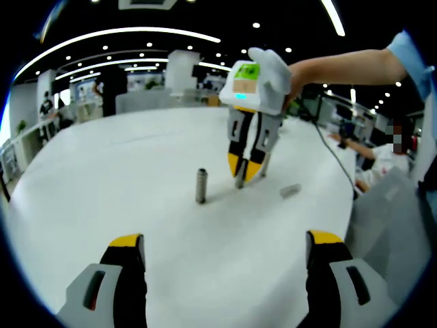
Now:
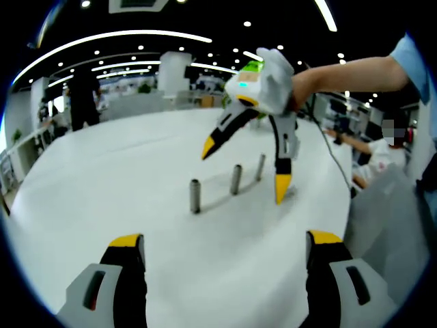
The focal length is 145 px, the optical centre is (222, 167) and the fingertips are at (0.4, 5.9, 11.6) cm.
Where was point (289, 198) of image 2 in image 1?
[293, 196]
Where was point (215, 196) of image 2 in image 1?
[220, 188]
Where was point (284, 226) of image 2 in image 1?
[286, 223]
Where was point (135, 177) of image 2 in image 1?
[140, 169]
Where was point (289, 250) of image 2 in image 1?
[290, 247]
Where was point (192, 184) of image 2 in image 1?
[199, 174]
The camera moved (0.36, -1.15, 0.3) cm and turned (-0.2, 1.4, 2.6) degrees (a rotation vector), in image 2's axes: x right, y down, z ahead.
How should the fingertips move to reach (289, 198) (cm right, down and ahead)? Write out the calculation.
In image 1: (293, 196)
Lens distortion: small
Without the rotation = (293, 196) rotated by (0.2, -1.4, -2.6) degrees = (290, 192)
Parallax in y = 192 − 198 = -6 px, too small to triangulate
Depth ≈ 26.3 cm
Right of the camera ≈ 13.3 cm
Down from the camera ≈ 6.2 cm
From the fingertips = (right, down, depth) − fingertips = (13.3, 6.2, 26.3) − (0.4, 5.9, 11.6) = (12.9, 0.3, 14.7) cm
Is that point where the fingertips would close? no
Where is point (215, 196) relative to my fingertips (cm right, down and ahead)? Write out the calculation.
In image 1: (220, 188)
Lens distortion: small
Without the rotation = (220, 188) rotated by (0.2, -1.4, -2.6) degrees = (217, 188)
Parallax in y = 188 − 196 = -8 px, too small to triangulate
Depth ≈ 25.5 cm
Right of the camera = (x − centre x) × depth ÷ focal length = (215 − 222) × 25.5 ÷ 145 = -1.2 cm
Down from the camera = (y − centre y) × depth ÷ focal length = (196 − 167) × 25.5 ÷ 145 = 5.1 cm
From the fingertips = (right, down, depth) − fingertips = (-1.2, 5.1, 25.5) − (0.4, 5.9, 11.6) = (-1.6, -0.8, 13.9) cm
Is that point where the fingertips would close? no
